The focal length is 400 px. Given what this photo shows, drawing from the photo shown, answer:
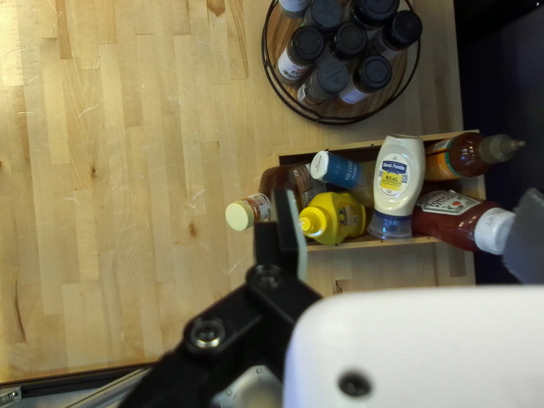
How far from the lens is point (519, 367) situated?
0.073 meters

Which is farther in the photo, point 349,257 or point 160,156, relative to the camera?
point 349,257

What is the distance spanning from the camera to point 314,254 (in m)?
0.644

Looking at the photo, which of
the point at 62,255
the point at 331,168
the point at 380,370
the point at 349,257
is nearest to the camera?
the point at 380,370

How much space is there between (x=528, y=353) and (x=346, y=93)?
0.517m

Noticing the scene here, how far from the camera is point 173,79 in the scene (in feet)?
1.978

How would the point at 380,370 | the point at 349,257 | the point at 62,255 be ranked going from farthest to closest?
the point at 349,257 > the point at 62,255 > the point at 380,370

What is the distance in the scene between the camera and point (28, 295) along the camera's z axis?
570mm

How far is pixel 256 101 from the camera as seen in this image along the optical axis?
62.6 cm

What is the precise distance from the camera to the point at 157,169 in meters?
0.601

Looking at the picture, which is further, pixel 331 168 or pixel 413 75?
pixel 413 75

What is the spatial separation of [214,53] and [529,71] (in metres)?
0.579

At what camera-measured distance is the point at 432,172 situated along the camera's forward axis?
1.802ft

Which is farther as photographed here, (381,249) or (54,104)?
(381,249)

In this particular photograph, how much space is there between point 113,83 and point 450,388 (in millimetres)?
623

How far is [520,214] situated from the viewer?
6.19 inches

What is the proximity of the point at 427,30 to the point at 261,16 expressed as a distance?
27.9 cm

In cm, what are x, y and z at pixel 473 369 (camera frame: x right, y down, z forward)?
(3.5, 2.9, 7.3)

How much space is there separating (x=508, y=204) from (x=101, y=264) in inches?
30.13

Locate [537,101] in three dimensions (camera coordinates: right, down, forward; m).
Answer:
(0.474, -0.186, 0.746)

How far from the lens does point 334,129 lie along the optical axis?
64.9 centimetres

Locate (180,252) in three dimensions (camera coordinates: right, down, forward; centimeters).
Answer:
(-14.2, 7.5, 60.9)

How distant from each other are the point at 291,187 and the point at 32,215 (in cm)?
38.7
